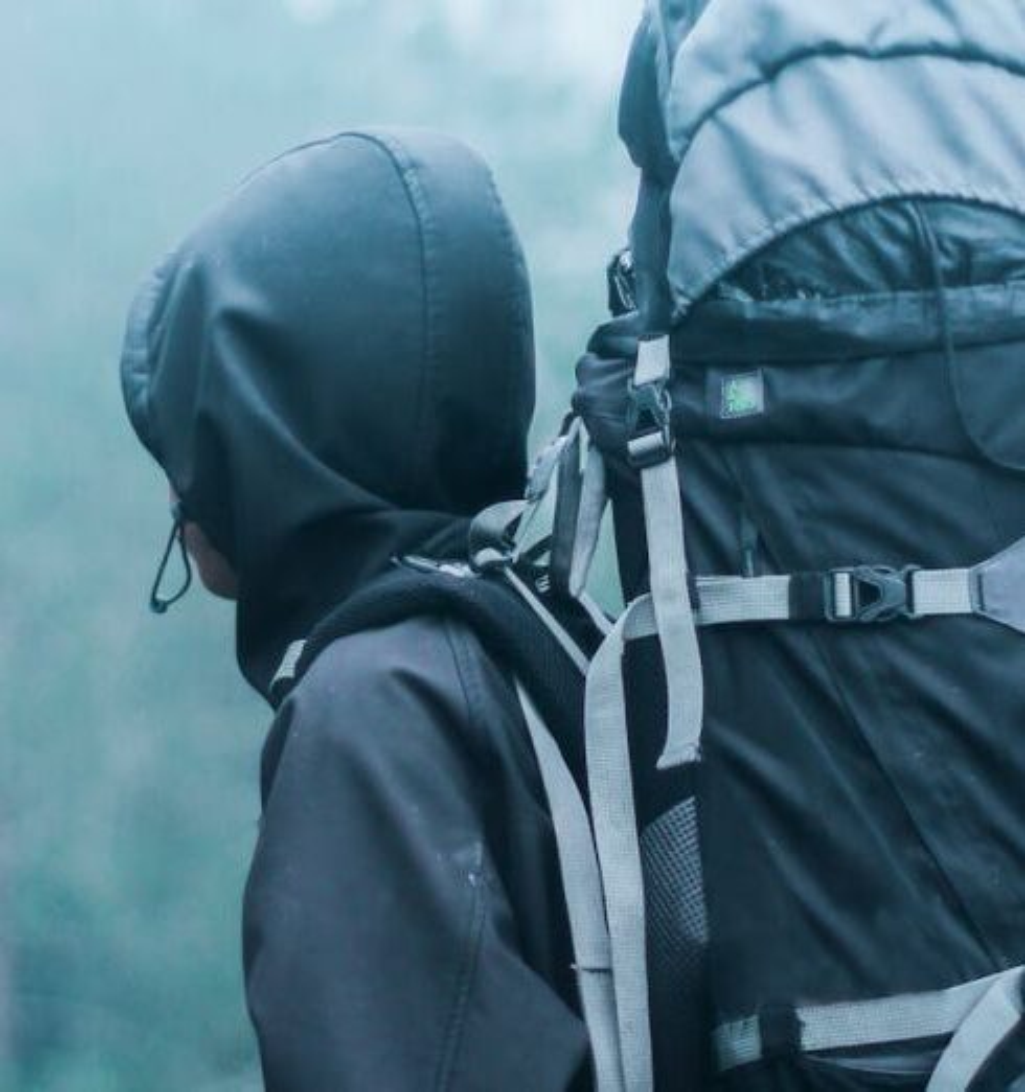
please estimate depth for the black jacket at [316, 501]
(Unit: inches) 69.8 inches
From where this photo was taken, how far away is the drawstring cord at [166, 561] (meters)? 1.978 meters
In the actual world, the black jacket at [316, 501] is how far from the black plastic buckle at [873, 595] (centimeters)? 39.9 centimeters
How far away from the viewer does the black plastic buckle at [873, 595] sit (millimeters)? 1528 millimeters
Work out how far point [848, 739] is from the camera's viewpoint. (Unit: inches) 60.8 inches
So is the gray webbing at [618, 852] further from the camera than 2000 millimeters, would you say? no
